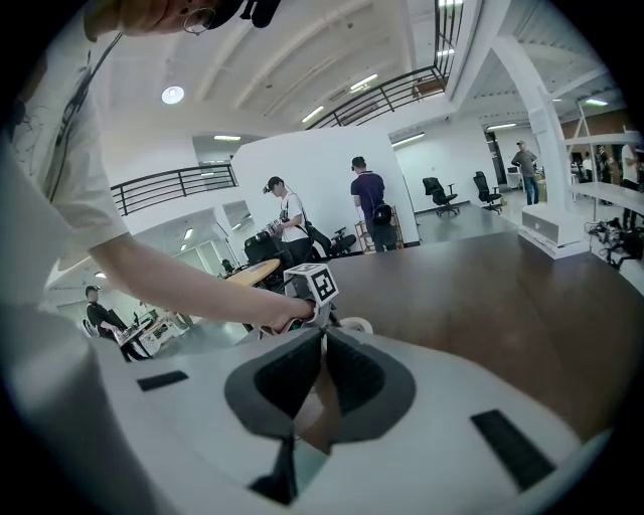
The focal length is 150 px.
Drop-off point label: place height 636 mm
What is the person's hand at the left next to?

The hand is next to a white cube with a black-and-white marker on it.

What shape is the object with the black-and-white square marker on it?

Cube-shaped

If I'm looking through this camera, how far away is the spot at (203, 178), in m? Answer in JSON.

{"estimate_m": 3.37}

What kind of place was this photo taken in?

A large indoor workspace

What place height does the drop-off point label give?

The label gives a place height of 636 mm.

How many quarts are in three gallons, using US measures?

There are 12 quarts in three US gallons.

